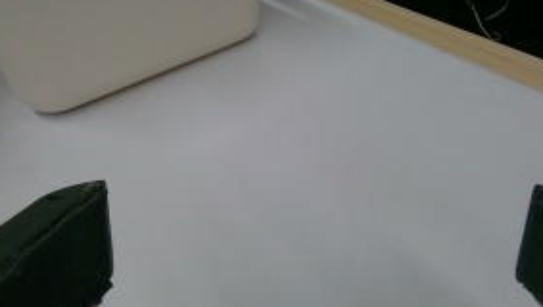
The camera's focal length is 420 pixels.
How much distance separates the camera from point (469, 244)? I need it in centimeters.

The camera is 24.1 cm from point (469, 244).

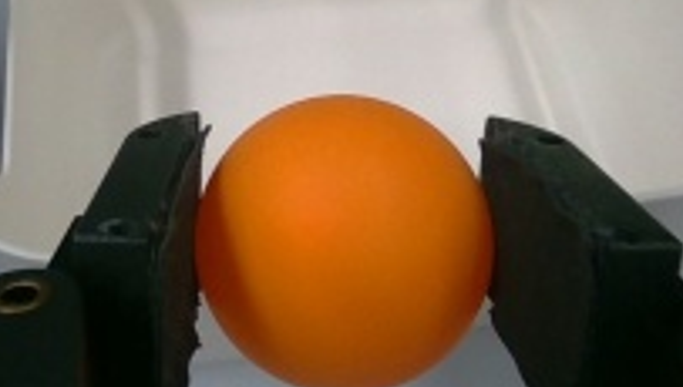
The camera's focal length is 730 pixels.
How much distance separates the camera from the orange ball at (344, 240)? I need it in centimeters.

The camera is 7.2 cm from the orange ball at (344, 240).

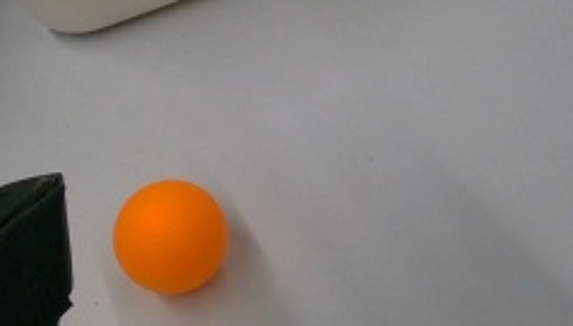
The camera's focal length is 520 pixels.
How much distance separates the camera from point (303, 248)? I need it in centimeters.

The camera is 20.5 cm from point (303, 248).

